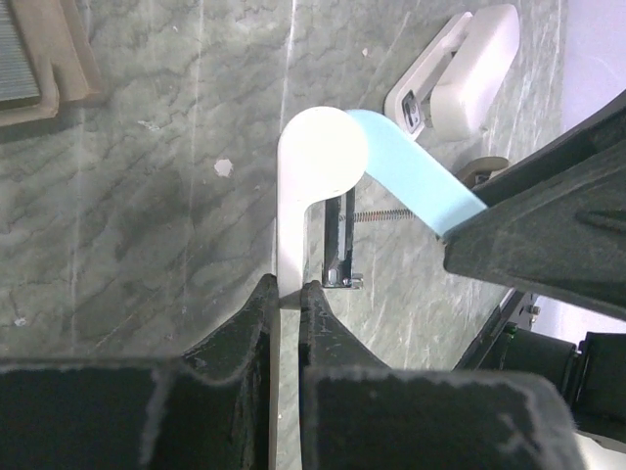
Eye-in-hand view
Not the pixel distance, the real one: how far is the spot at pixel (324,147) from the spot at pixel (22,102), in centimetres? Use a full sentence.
The real-world distance between the spot at pixel (324,147) and the spot at pixel (22,102) is approximately 7.6 centimetres.
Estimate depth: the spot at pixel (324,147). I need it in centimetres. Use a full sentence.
The distance from the camera to the spot at pixel (324,147) is 12.0 centimetres.
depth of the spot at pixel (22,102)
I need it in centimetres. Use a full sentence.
From the lens, the spot at pixel (22,102) is about 10.1 centimetres away.
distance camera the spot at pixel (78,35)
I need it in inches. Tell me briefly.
The depth of the spot at pixel (78,35) is 4.3 inches.
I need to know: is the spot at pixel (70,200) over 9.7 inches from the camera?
no
